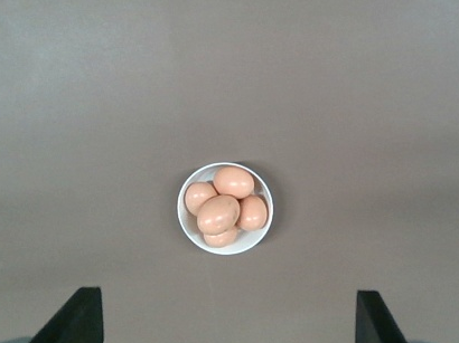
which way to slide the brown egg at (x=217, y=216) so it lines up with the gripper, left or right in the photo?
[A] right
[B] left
[A] right
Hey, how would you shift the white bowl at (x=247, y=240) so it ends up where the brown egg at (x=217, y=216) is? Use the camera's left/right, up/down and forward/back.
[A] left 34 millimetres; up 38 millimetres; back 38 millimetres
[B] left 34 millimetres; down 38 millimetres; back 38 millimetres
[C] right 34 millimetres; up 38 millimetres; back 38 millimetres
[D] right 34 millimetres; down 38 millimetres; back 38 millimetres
[A] left 34 millimetres; up 38 millimetres; back 38 millimetres
